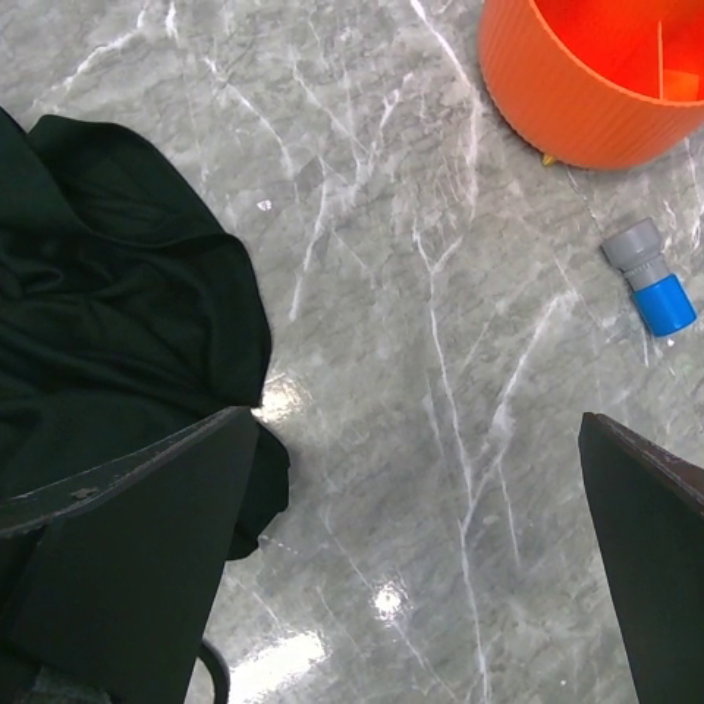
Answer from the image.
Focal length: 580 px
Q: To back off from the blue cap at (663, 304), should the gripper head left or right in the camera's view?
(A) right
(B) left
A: B
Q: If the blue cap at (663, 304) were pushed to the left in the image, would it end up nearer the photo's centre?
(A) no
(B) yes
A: B
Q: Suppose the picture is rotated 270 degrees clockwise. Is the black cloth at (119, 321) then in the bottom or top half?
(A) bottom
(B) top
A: A
